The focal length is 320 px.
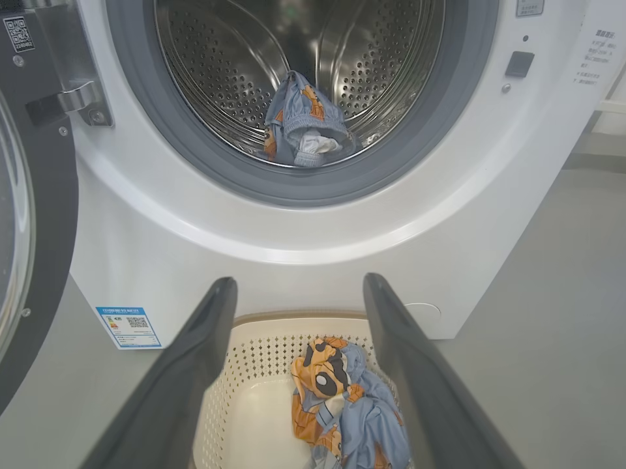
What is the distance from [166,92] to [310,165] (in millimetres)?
172

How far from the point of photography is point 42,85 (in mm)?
214

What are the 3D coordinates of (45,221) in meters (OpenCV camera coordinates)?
(-0.206, -0.010, 0.237)

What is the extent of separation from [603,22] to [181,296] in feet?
1.73

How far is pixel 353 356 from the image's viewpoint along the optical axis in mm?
451

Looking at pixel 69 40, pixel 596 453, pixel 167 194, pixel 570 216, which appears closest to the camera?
pixel 69 40

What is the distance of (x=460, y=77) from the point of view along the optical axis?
29.1 centimetres

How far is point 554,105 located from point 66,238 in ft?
1.52

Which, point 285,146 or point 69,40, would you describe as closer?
point 69,40

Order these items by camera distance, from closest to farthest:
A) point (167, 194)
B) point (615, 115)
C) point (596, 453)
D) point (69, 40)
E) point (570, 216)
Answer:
point (69, 40), point (167, 194), point (596, 453), point (570, 216), point (615, 115)

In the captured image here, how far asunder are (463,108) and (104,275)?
0.45 meters

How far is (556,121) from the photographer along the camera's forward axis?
311mm

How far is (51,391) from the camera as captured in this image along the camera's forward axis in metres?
0.46

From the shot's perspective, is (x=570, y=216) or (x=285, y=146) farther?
(x=570, y=216)

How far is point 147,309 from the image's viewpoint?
0.44m

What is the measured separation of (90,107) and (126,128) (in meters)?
0.03

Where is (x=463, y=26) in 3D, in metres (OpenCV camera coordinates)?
(0.131, -0.182, 0.269)

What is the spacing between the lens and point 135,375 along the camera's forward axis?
48.8cm

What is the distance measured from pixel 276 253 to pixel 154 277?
155 millimetres

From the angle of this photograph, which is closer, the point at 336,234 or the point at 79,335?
the point at 336,234

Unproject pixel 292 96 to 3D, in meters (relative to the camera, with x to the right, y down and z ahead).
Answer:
(-0.023, -0.162, 0.370)

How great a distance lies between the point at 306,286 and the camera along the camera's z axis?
1.417 ft

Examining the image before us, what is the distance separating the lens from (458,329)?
1.787 ft
